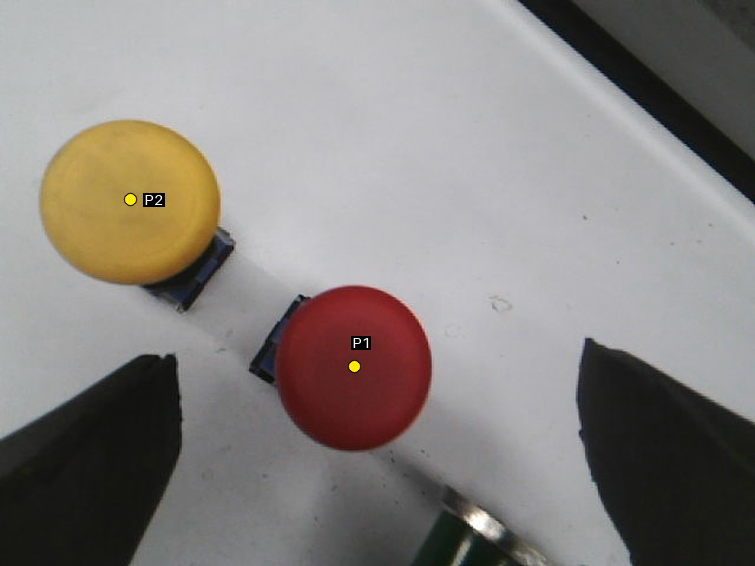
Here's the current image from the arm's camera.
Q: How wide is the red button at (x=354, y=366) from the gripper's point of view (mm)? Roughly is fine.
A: 38
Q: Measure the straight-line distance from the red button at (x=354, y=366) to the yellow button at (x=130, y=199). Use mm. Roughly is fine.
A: 64
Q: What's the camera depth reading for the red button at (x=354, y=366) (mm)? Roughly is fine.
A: 138
